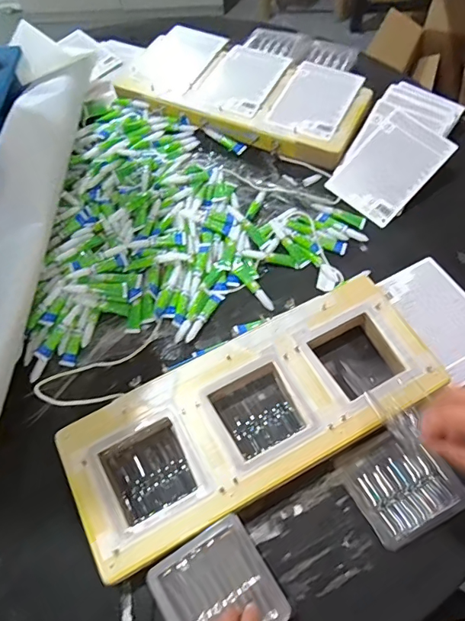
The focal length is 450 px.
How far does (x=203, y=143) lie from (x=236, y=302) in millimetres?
319

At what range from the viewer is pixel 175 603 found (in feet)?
1.42

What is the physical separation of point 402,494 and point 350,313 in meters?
0.21

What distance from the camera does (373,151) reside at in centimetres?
70.4

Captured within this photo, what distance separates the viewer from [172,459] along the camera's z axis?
497 mm

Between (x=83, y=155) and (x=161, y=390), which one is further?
(x=83, y=155)

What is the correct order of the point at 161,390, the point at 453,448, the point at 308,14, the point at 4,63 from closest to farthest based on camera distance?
the point at 453,448 → the point at 161,390 → the point at 4,63 → the point at 308,14

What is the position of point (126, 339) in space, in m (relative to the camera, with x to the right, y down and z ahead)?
(-0.140, 0.038, 0.602)

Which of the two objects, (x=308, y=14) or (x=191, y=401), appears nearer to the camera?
(x=191, y=401)

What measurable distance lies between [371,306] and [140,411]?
0.31 m

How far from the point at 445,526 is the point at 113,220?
569 mm

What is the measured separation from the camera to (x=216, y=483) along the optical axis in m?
0.48

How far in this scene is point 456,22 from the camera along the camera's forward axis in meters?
1.48

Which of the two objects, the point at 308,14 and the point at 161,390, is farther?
the point at 308,14

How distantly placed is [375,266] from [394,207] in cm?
10.2

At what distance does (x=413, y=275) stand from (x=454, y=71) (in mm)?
1361

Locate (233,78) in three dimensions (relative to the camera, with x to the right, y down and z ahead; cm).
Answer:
(0.2, -41.2, 80.3)

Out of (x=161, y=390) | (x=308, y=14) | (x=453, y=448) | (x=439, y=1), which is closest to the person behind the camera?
(x=453, y=448)

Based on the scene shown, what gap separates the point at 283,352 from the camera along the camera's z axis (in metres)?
0.54

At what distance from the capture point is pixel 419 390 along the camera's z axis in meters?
0.45

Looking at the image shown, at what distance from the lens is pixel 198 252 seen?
0.63 meters

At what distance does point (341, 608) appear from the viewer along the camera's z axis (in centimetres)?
45.2

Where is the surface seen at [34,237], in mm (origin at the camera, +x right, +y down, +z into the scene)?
(-268, -99, 613)
